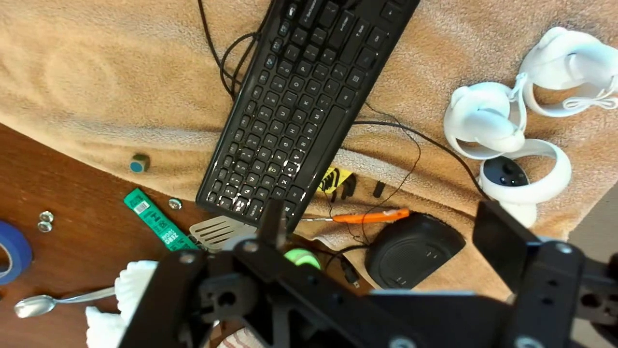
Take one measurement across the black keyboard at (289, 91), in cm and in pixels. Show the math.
Physical size ≈ 13.6 cm
Opposite edges: (248, 69), (350, 125)
Size in pixels = √((350 - 248)² + (125 - 69)²) = 116 px
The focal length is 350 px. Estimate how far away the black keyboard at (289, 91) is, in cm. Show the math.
Depth = focal length · physical size / size in pixels = 350 · 13.6 / 116 = 41.0 cm
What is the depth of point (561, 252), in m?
0.113
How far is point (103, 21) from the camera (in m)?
0.414
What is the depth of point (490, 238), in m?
0.146
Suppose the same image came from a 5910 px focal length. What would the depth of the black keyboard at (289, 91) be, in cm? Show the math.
Depth = focal length · physical size / size in pixels = 5910 · 13.6 / 116 = 692.9 cm
